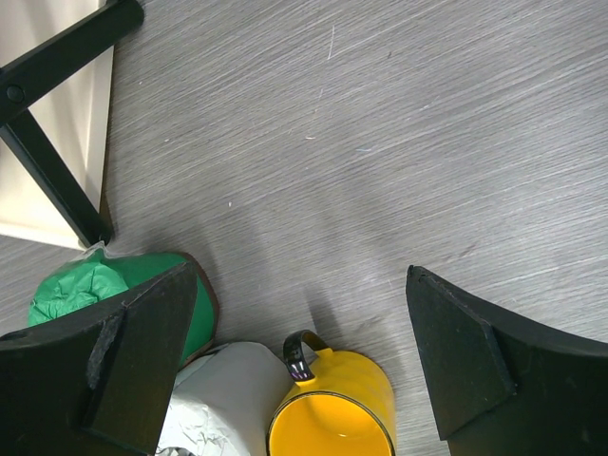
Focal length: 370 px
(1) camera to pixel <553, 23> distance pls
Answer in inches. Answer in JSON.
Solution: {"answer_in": 10.6}
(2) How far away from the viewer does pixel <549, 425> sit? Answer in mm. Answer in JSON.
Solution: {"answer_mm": 64}
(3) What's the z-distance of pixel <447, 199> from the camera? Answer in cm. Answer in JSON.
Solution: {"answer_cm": 29.5}
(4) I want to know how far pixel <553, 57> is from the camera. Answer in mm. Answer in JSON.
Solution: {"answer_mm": 270}
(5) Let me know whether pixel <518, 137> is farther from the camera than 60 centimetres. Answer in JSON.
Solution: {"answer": false}
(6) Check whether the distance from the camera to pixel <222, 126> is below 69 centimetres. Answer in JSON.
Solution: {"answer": true}
